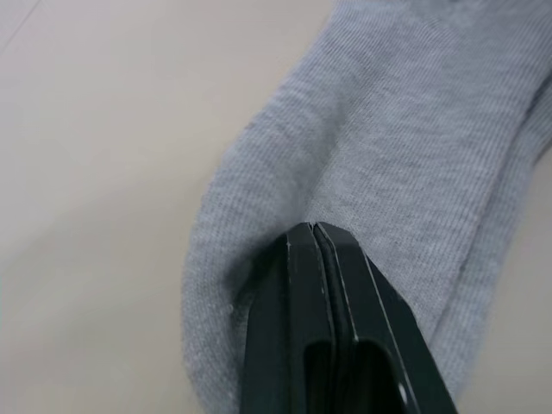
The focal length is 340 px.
From where the picture was taken, the spot at pixel (236, 244) is about 3.1 in away.
From the viewpoint of this photo, the spot at pixel (409, 293) is 3.1 in away.
Going straight from the spot at pixel (426, 180) to the spot at pixel (486, 179) covers 0.5 in.
In this image, the depth of the spot at pixel (486, 179) is roughly 3.3 in.
